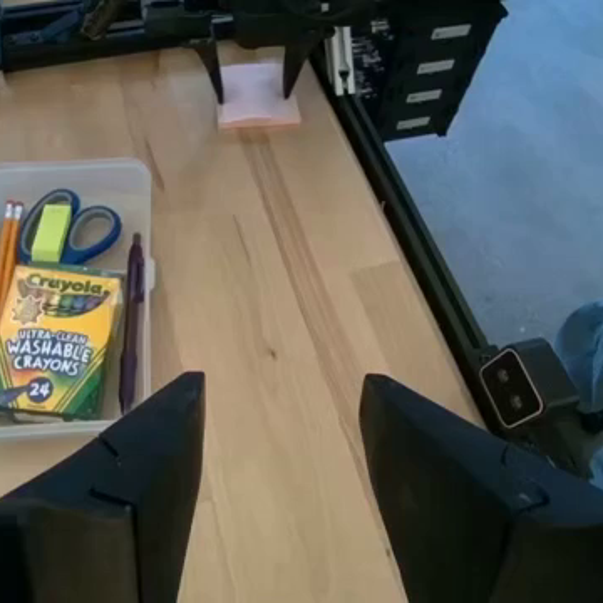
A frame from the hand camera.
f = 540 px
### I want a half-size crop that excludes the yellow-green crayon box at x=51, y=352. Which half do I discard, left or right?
left

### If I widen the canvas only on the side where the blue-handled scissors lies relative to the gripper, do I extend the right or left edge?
left

